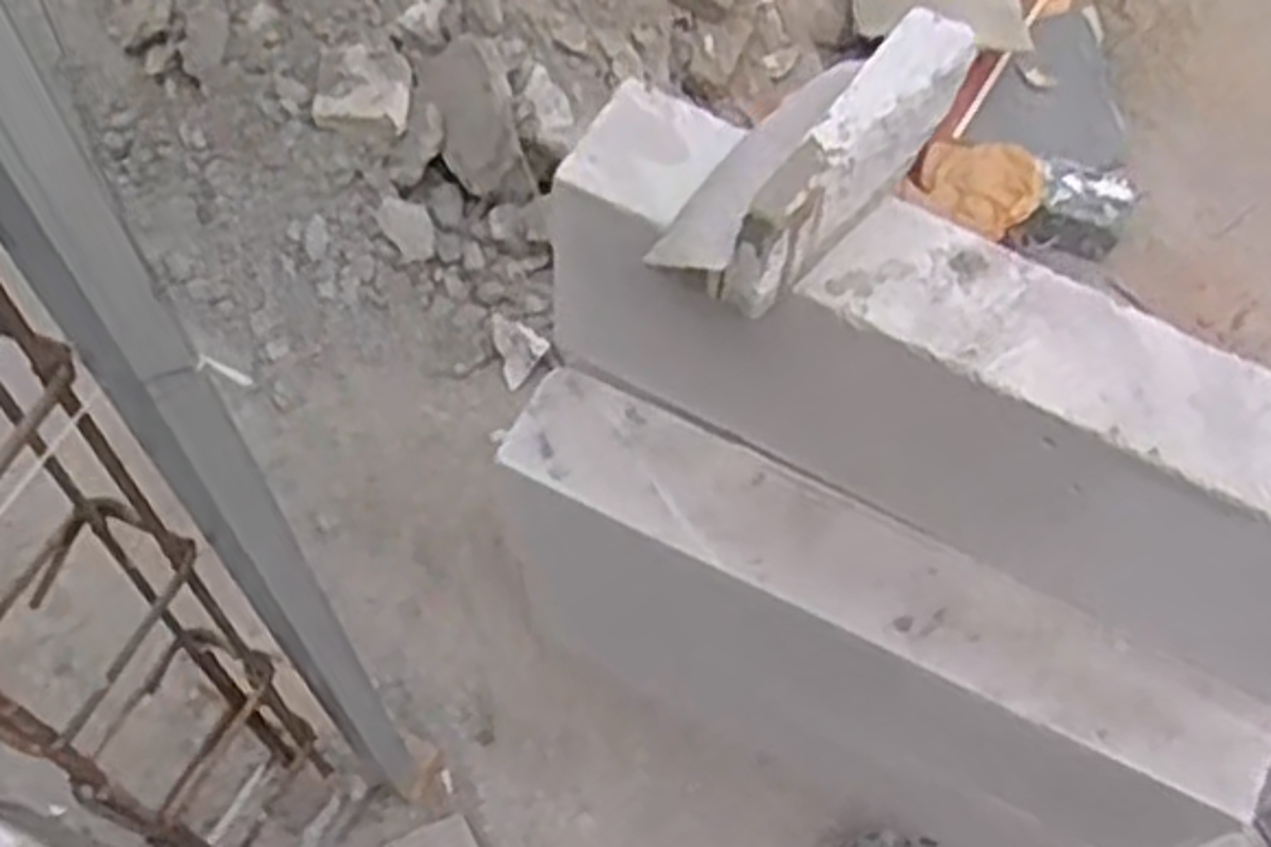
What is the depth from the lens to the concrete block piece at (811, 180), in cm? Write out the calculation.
Opposite edges: (698, 279), (966, 23)
True span across the view ~ 22.4 cm
Span in pixels = sqrt((966 - 698)**2 + (279 - 23)**2) = 371 px
Focal length ~ 1320 px
Distance = focal length * true span / span in pixels = 1320 * 22.4 / 371 = 79.7 cm
